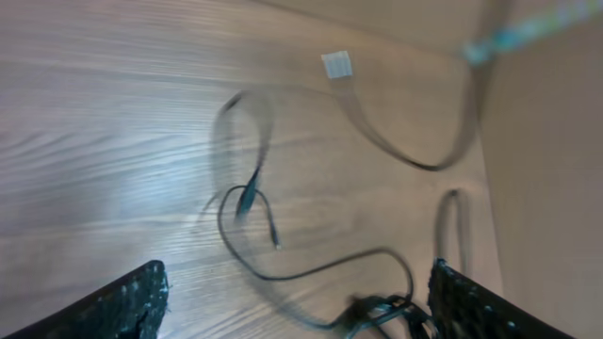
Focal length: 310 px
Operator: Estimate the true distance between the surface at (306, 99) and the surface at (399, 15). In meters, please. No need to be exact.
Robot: 0.30
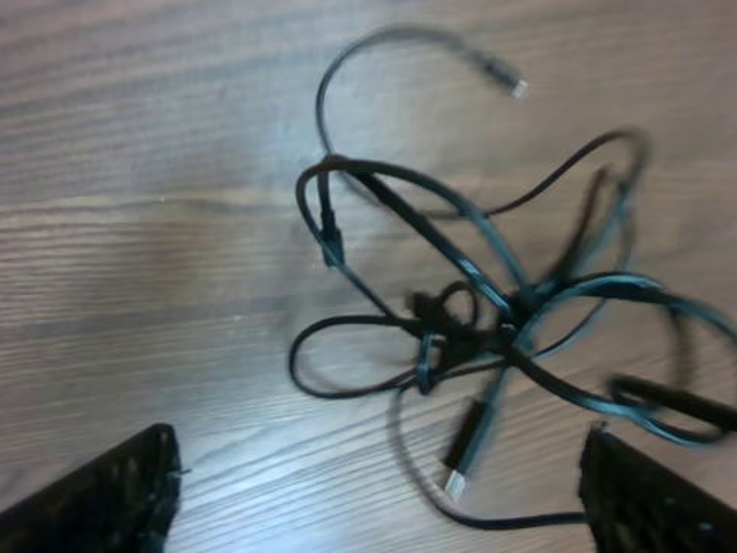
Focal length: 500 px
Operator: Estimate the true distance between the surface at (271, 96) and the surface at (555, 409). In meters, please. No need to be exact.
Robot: 0.32
